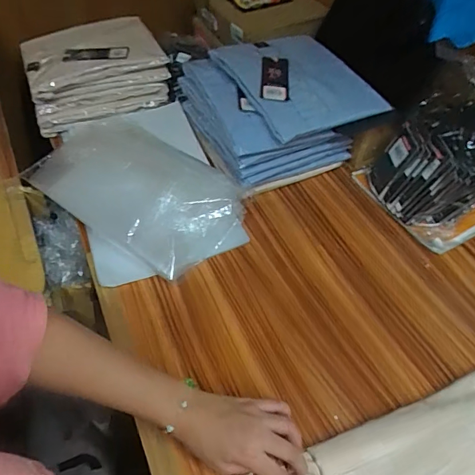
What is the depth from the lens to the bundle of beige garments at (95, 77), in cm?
82.7
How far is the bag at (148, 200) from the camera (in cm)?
65.0
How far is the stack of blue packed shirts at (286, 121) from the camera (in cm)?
73.8
